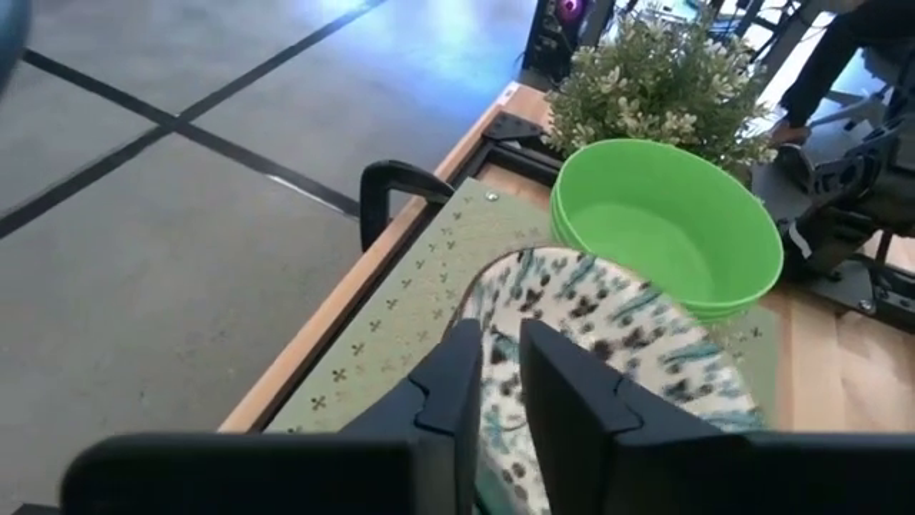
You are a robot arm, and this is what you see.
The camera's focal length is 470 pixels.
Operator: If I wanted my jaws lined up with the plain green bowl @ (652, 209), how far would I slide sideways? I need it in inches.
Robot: right 4.1 in
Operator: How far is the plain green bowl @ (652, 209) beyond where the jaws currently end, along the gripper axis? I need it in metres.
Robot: about 0.173 m
